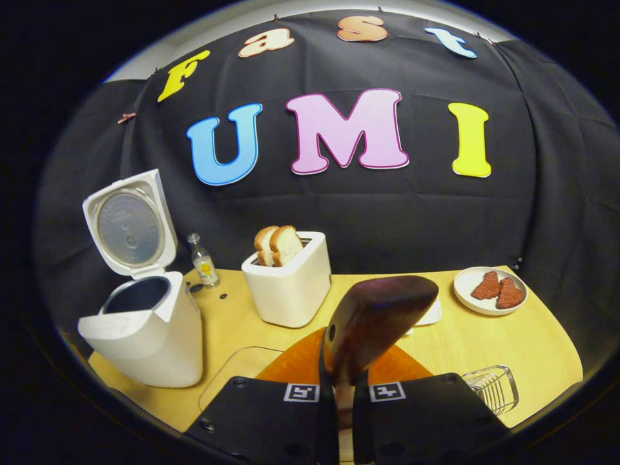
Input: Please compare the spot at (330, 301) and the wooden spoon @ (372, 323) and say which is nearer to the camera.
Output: The wooden spoon @ (372, 323), by the look of it.
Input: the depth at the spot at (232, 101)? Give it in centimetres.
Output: Around 55.7 centimetres.
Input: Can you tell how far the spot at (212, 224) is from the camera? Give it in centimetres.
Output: 72.2 centimetres or so.
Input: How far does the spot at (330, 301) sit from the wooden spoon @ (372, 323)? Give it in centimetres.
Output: Approximately 44.6 centimetres.
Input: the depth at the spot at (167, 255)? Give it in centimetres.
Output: Depth: 41.6 centimetres.
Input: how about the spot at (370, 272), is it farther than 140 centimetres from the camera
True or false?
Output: False.
